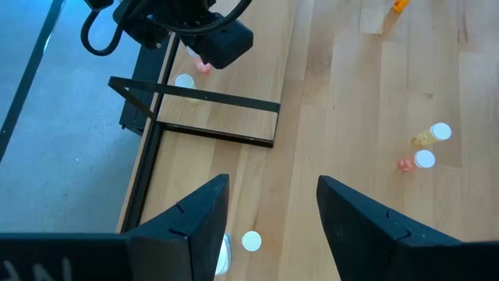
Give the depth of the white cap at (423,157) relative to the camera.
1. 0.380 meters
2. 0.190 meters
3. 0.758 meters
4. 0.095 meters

1.

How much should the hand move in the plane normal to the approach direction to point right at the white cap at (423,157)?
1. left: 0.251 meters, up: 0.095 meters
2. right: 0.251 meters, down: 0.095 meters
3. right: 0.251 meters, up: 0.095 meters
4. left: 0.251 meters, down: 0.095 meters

2.

